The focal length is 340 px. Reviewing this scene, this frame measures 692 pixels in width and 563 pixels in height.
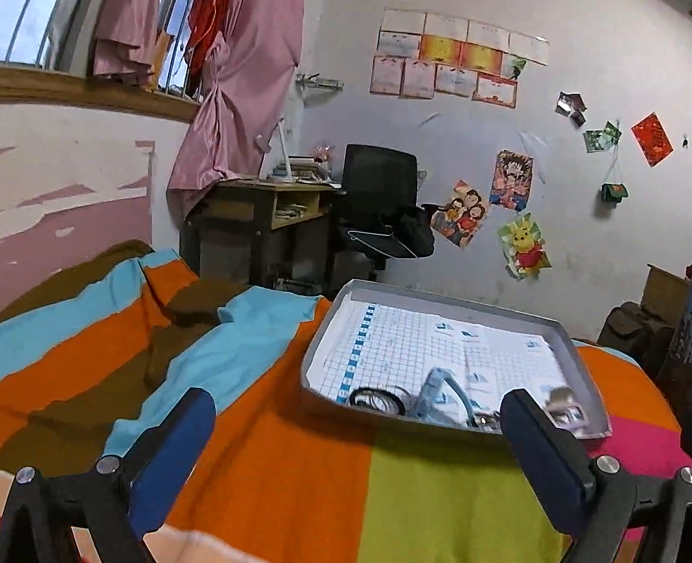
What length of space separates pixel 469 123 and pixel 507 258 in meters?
0.902

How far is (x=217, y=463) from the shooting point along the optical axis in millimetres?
285

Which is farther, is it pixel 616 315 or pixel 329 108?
pixel 329 108

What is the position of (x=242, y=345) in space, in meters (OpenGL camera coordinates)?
(-0.157, -0.095, -0.496)

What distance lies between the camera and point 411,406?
0.340 m

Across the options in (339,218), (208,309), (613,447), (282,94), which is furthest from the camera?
(339,218)

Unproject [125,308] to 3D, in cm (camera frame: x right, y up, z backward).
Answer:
(-52.8, -5.9, -70.0)

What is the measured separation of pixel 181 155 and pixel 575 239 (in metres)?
2.274

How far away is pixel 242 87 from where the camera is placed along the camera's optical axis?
1.310m

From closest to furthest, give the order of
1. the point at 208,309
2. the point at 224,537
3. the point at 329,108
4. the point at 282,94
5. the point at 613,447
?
1. the point at 224,537
2. the point at 613,447
3. the point at 208,309
4. the point at 282,94
5. the point at 329,108

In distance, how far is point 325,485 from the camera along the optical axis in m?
0.268

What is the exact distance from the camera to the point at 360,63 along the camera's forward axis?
6.392 feet

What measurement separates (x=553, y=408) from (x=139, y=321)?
0.776m

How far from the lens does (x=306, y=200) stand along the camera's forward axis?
4.945 ft

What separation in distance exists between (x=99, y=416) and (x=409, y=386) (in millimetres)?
439

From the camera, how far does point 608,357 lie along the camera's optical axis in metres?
0.458

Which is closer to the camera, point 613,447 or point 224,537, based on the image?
point 224,537

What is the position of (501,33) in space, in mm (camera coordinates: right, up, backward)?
(1011, 1671, -1671)

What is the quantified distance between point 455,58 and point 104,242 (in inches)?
85.40

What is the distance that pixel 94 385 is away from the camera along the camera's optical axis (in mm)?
452

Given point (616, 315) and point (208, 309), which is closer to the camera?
point (208, 309)

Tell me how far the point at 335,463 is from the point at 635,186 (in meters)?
2.599

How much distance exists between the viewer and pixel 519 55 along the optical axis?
1.687 metres
